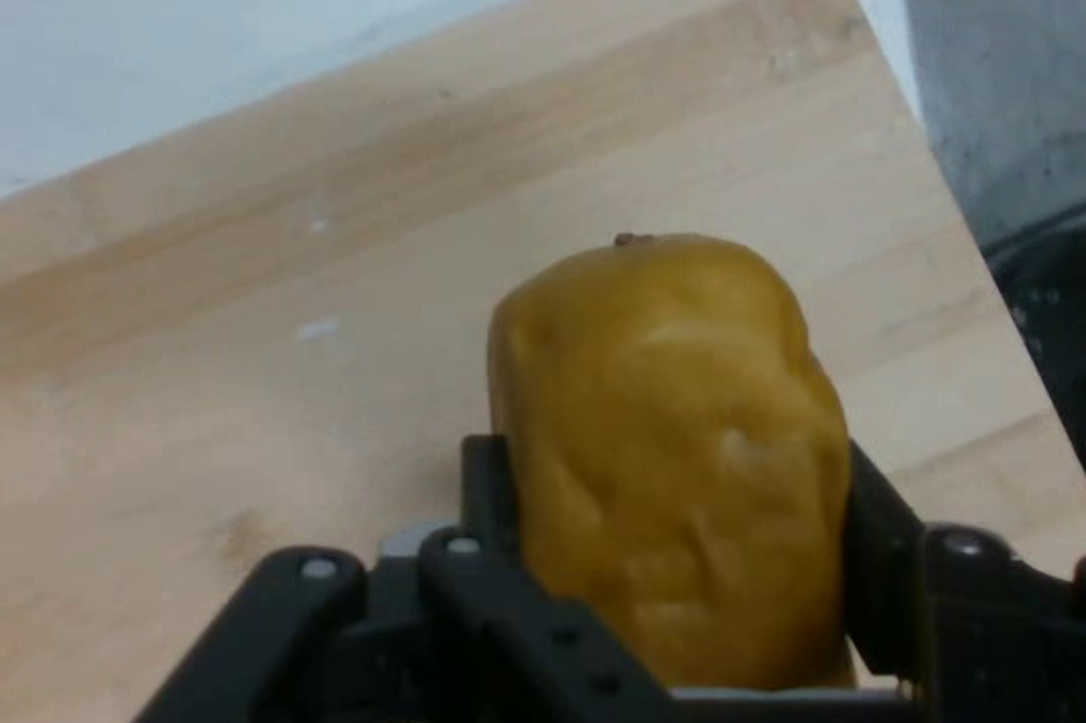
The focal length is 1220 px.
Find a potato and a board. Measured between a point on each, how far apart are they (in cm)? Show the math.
Potato: at (679, 423), depth ≈ 15.4 cm
Board: at (214, 362), depth ≈ 28.4 cm
Difference in the image plane ≈ 8.4 cm
Depth difference = 28.4 - 15.4 = 13.0 cm
Total distance = √(difference in the image plane² + depth difference²) = √(8.4² + 13.0²) = 15.5 cm
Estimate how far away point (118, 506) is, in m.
0.28
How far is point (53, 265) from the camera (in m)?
0.29
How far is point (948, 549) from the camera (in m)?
0.13
